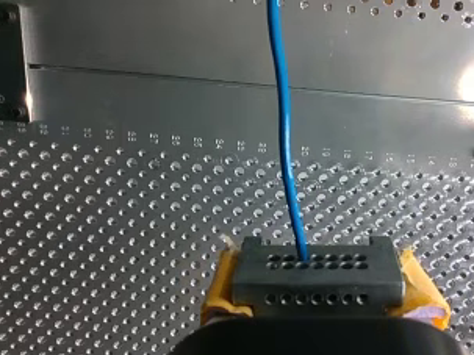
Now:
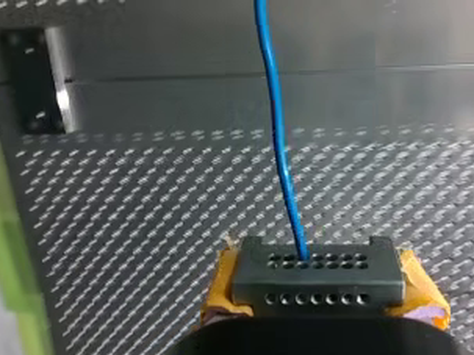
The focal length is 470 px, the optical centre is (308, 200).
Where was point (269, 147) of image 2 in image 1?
[253, 159]
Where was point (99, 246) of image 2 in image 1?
[48, 249]
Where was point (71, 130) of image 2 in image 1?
[32, 119]
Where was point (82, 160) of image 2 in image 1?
[41, 153]
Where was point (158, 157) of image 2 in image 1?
[130, 158]
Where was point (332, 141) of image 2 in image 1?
[318, 161]
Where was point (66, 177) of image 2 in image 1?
[22, 170]
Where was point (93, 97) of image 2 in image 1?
[66, 87]
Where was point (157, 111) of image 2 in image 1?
[136, 110]
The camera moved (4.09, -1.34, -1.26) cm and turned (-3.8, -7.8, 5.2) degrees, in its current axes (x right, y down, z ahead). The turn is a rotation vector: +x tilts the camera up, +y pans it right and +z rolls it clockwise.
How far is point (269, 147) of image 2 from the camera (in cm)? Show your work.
In image 1: (253, 159)
Lens distortion: small
With the camera's turn undone = (253, 159) rotated by (3.8, 7.8, -5.2) degrees = (312, 130)
Shift in x = 312 - 269 = 43 px
Pixels from centre = 312 - 308 = 4 px
Depth = (focal length · move right - pixels from centre · move ahead) / shift = (470 · 4.09 - 4 · (-1.26)) / 43 = (1922.3 - (-5.04)) / 43 = 1927.34 / 43 = 44.8 cm
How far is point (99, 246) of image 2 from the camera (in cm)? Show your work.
In image 1: (48, 249)
Lens distortion: small
With the camera's turn undone = (48, 249) rotated by (3.8, 7.8, -5.2) degrees = (131, 235)
Shift in x = 131 - 99 = 32 px
Pixels from centre = 131 - 308 = -177 px
Depth = (focal length · move right - pixels from centre · move ahead) / shift = (470 · 4.09 - (-177) · (-1.26)) / 32 = (1922.3 - 223.02) / 32 = 1699.28 / 32 = 53.1 cm
